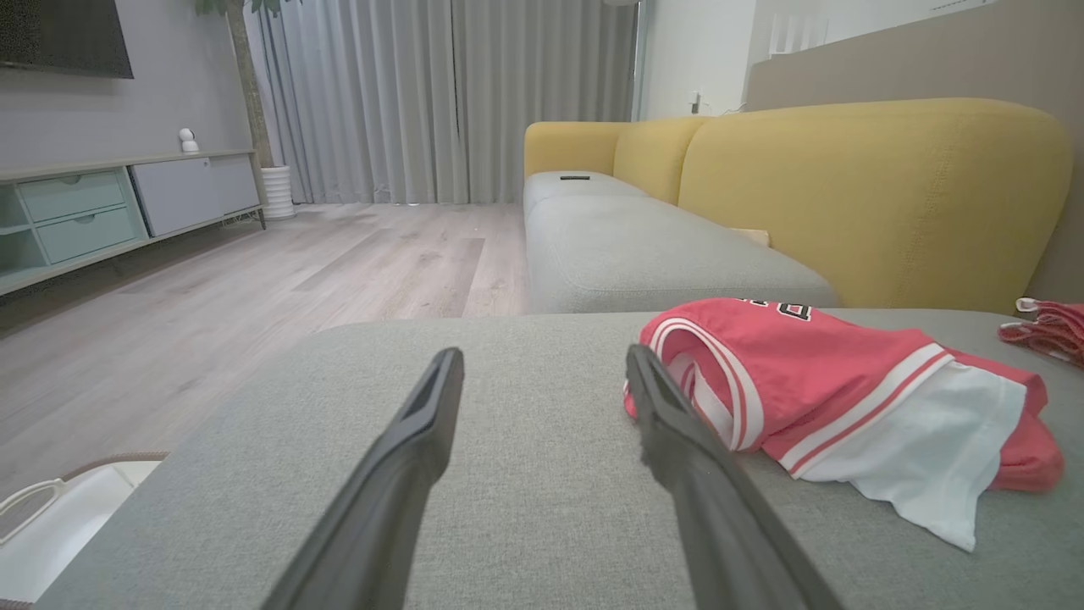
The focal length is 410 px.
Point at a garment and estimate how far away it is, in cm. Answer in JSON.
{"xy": [875, 409], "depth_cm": 24.8}
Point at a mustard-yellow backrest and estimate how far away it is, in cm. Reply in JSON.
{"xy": [904, 193], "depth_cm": 70.1}
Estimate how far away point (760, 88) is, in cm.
167.1
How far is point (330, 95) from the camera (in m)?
3.39
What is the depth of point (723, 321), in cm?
29.1
